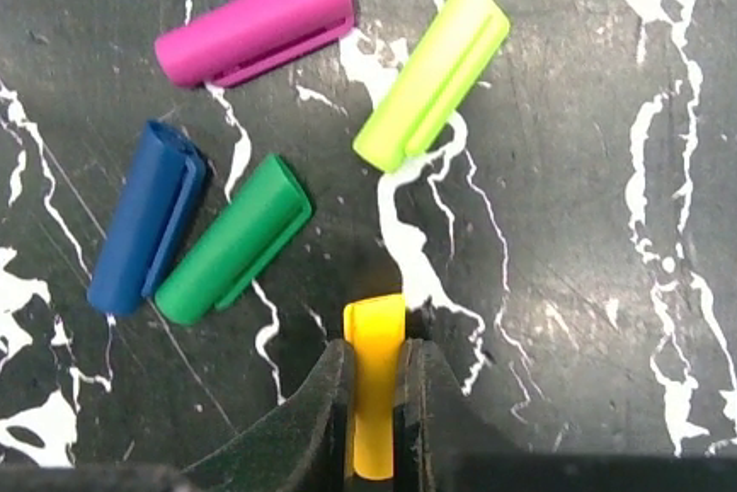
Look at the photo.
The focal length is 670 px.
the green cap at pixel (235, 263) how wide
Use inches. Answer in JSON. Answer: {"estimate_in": 0.6}
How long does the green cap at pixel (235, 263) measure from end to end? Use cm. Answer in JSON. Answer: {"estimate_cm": 4.2}
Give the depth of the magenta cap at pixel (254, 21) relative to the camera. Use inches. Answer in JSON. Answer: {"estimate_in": 5.1}
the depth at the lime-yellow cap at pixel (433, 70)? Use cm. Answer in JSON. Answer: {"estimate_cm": 13.1}
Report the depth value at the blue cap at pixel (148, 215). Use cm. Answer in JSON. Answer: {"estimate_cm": 13.9}
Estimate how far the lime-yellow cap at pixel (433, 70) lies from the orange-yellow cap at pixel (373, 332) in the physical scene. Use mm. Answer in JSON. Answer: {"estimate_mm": 55}
